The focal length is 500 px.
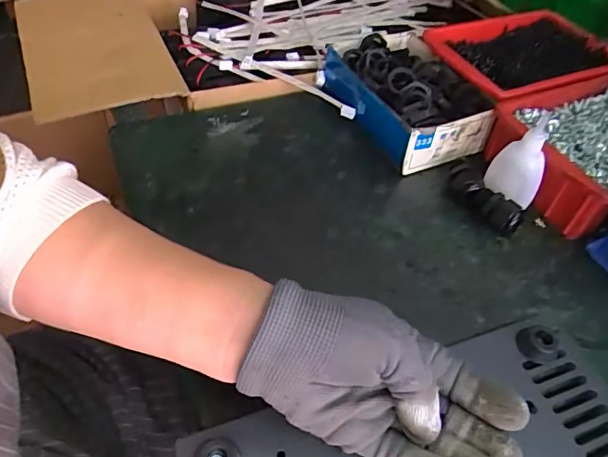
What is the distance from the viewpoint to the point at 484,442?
0.26 m

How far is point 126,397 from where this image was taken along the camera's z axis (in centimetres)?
42.0

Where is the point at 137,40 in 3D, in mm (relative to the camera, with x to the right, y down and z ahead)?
(-182, -206, 544)

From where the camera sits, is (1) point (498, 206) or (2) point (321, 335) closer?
(2) point (321, 335)

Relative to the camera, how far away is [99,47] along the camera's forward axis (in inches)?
20.97

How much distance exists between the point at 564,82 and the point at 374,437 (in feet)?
1.32

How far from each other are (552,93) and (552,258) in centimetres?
17.1

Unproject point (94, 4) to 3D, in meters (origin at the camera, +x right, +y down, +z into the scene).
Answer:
(-0.247, -0.265, 0.588)

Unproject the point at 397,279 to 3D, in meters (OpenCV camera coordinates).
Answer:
(0.072, 0.039, 0.383)

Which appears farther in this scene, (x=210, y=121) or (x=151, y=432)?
(x=210, y=121)

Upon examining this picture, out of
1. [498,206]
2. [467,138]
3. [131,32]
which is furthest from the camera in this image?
[131,32]

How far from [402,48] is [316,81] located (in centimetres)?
9.8

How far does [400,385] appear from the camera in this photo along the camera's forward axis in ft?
0.81

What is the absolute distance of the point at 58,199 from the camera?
300 millimetres

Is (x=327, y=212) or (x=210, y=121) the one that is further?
(x=210, y=121)

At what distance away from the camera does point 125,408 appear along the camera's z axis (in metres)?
0.42

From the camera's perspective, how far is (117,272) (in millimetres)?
275

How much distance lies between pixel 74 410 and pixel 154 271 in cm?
20.1

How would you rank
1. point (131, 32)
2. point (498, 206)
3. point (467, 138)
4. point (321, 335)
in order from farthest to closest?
1. point (131, 32)
2. point (467, 138)
3. point (498, 206)
4. point (321, 335)

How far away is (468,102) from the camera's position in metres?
0.47

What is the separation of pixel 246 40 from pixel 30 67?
0.23 meters

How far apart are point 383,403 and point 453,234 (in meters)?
0.19

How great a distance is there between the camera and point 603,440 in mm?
297
